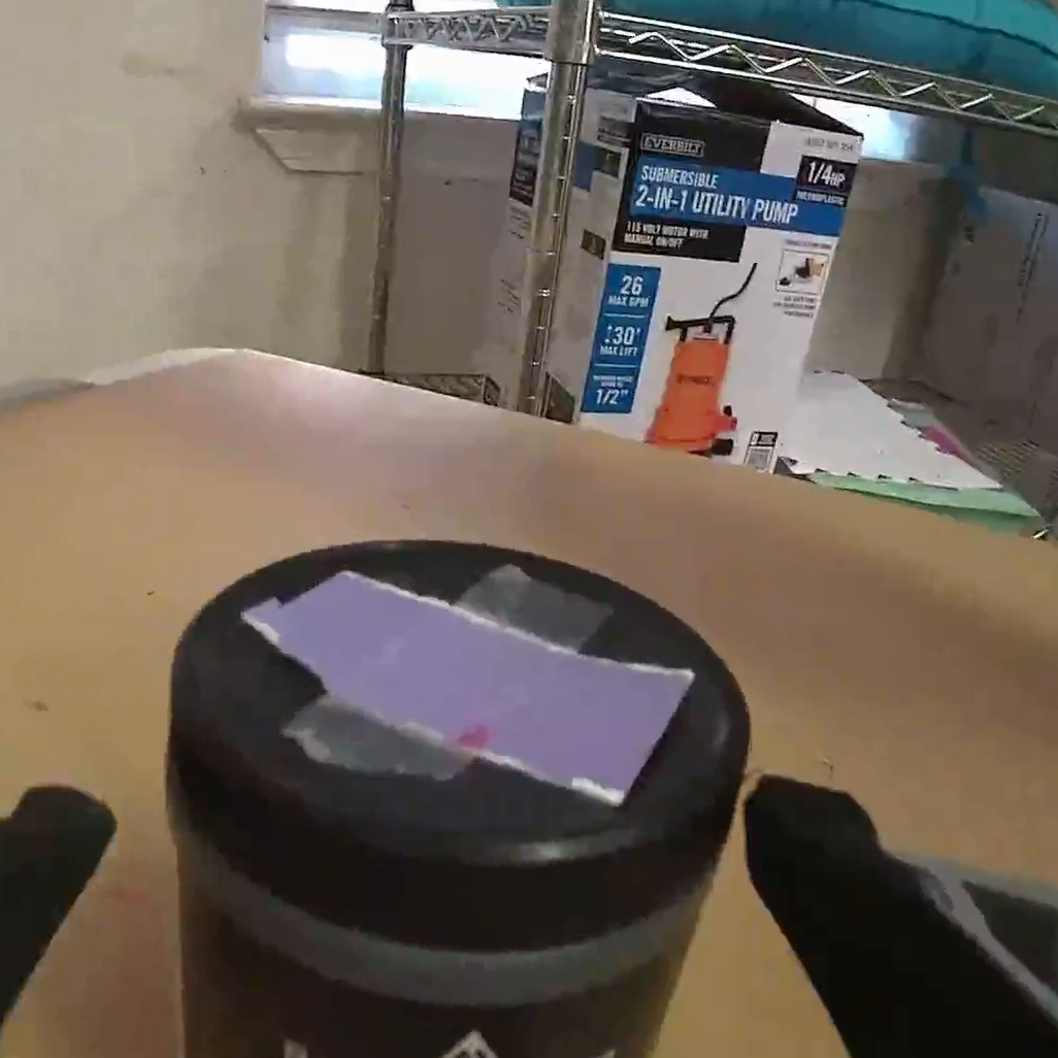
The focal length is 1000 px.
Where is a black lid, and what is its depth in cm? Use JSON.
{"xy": [491, 857], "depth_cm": 9.4}
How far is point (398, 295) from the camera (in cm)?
113.5
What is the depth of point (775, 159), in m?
0.731
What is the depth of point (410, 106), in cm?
104.5
